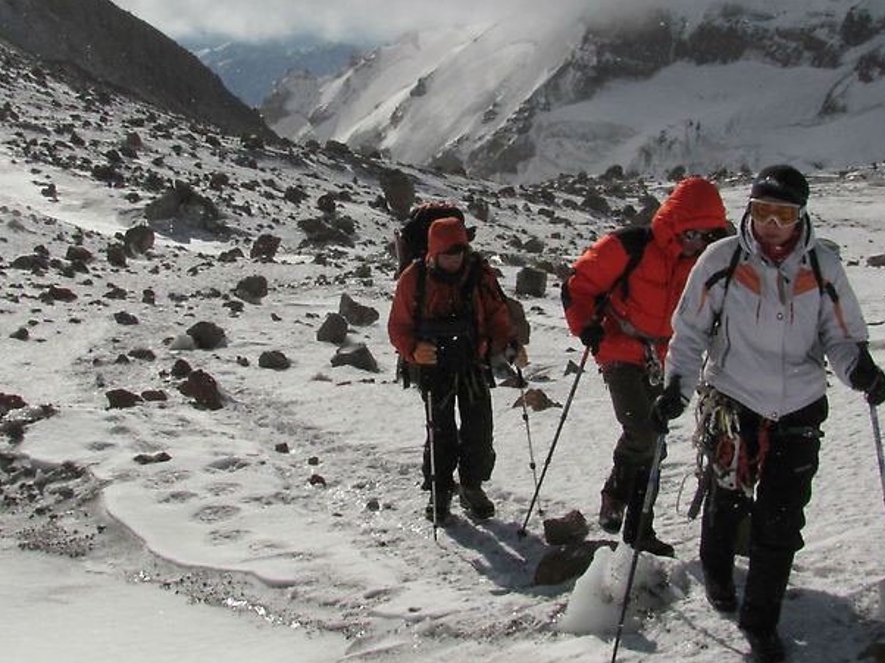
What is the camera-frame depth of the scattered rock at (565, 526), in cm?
500.0
